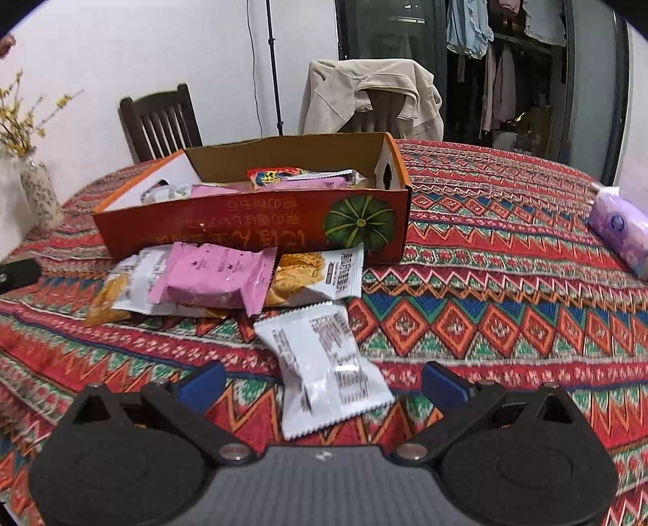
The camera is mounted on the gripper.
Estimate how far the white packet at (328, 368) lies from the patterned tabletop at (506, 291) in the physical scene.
168 millimeters
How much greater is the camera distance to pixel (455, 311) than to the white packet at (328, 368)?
51 millimeters
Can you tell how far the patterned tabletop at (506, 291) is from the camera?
221 millimeters
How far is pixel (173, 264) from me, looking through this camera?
217 millimeters
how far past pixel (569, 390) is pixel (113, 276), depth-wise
110 millimeters
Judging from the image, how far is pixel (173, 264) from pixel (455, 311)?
221 millimeters
